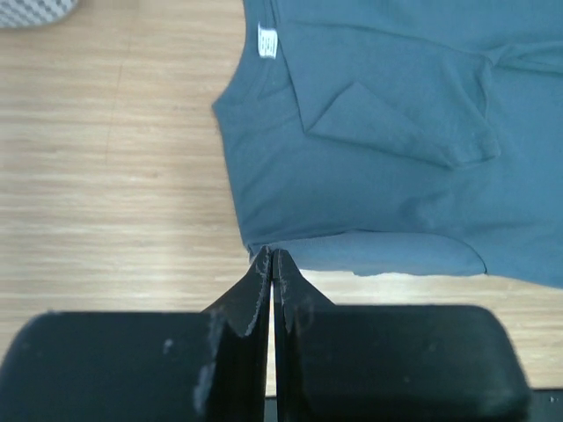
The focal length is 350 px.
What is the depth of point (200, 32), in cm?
34.9
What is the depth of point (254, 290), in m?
0.10
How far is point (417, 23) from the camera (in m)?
0.36
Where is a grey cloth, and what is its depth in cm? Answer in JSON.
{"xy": [393, 145], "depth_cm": 36.0}
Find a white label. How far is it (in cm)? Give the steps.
Pixel: (266, 35)
Edge pixels: (267, 29), (267, 57)
Span in pixels = 57 - 29 = 28 px
Real span ~ 3.0 cm
Distance from the camera = focal length * real span / span in pixels = 350 * 3.0 / 28 = 37.5 cm
